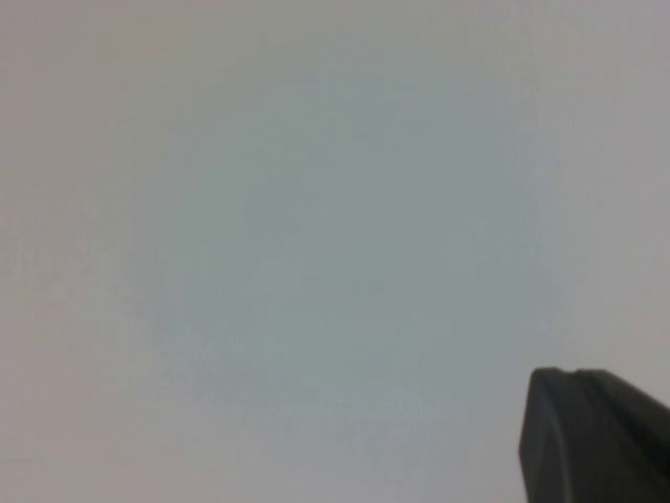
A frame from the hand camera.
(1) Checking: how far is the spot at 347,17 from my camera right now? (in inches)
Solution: Approximately 12.3 in
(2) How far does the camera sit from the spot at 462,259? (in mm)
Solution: Approximately 339 mm
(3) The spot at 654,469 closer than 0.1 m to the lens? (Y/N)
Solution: Y
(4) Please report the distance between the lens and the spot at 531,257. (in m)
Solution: Approximately 0.338 m
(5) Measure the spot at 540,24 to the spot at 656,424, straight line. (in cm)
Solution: Approximately 26.7 cm
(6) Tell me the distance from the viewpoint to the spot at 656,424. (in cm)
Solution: Approximately 9.2 cm
